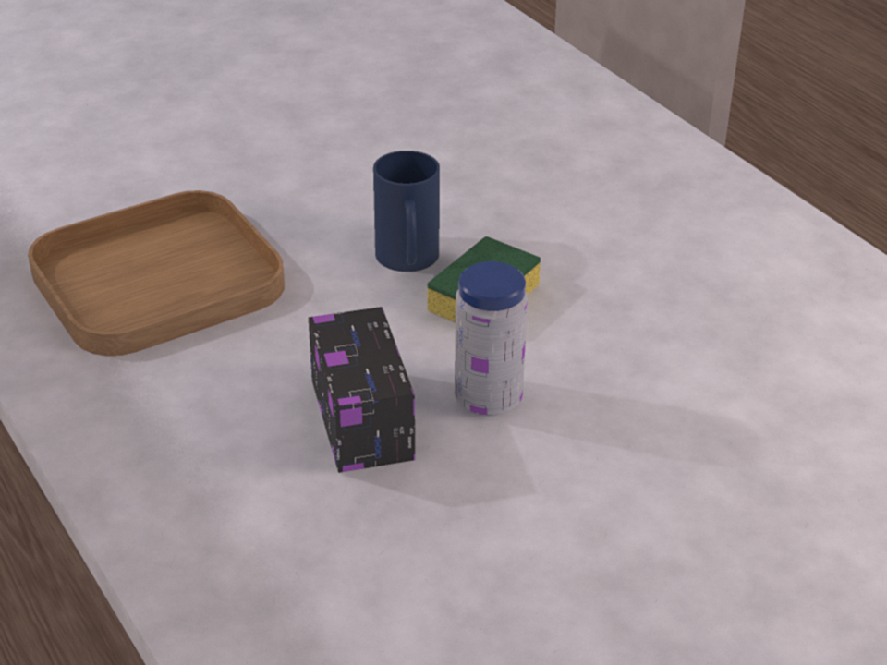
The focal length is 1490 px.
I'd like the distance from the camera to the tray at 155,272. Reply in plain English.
1.56 meters, roughly.
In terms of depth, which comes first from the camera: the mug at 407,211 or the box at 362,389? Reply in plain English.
The box, it seems.
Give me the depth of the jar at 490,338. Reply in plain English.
It's about 1.33 meters away.
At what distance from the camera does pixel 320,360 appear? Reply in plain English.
The depth is 1.34 meters.
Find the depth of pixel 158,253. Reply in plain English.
Roughly 1.59 meters from the viewpoint.
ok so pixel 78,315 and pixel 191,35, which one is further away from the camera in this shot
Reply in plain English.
Pixel 191,35 is the more distant one.
